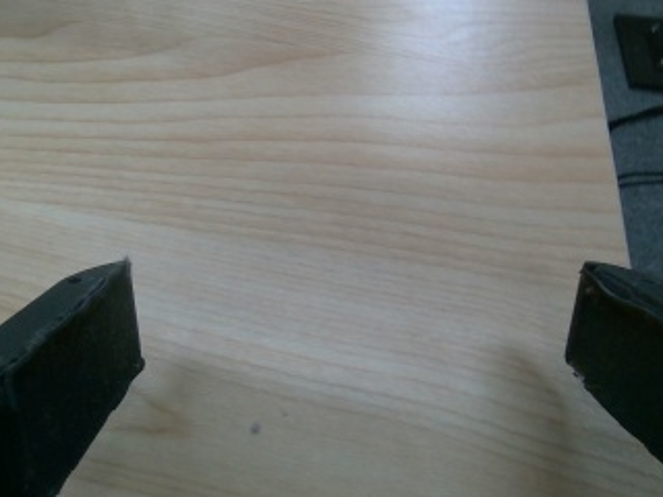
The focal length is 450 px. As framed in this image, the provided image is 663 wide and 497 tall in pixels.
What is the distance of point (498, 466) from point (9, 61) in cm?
23.1

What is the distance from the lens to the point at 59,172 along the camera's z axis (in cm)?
15.2

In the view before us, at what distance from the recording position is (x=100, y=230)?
14.0 cm

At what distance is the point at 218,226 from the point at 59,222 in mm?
53

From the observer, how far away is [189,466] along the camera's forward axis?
0.350 ft

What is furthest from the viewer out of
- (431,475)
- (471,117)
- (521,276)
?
(471,117)

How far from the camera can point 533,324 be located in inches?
4.99

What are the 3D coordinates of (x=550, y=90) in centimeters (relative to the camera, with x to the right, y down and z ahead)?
(8.4, -6.1, 17.5)

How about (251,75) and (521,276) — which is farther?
(251,75)

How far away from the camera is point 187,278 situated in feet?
0.434

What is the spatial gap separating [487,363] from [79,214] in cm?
13.3

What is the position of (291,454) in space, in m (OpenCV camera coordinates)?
(-0.010, 0.050, 0.109)

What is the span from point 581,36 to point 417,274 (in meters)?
0.138

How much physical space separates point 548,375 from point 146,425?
0.343 feet

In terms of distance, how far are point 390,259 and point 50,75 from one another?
157 mm

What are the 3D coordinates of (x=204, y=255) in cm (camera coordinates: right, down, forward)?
(-3.9, 0.2, 13.6)

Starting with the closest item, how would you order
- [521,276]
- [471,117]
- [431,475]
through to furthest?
1. [431,475]
2. [521,276]
3. [471,117]

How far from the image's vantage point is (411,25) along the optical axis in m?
0.195

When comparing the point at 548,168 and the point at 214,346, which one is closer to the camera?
the point at 214,346

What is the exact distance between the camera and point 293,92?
17.3cm

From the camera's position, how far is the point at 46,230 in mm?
140

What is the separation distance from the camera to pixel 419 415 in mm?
114
